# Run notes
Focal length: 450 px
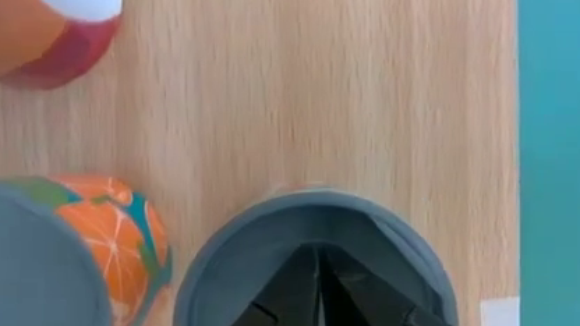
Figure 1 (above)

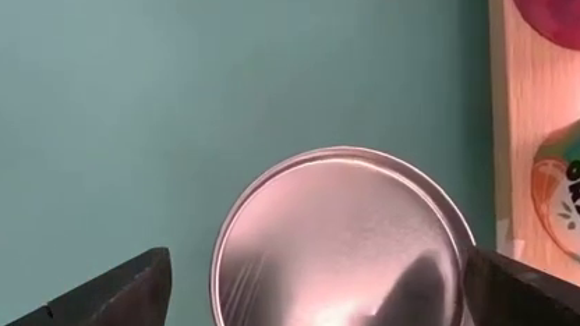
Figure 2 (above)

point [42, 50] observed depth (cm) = 21.6
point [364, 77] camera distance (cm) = 23.5
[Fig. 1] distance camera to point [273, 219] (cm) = 11.9
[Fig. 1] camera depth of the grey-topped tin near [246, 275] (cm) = 11.7
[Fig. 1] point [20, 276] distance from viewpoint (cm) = 10.6
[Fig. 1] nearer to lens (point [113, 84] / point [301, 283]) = point [301, 283]
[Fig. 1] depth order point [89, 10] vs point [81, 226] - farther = point [89, 10]
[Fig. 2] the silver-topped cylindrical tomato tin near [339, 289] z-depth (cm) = 11.3
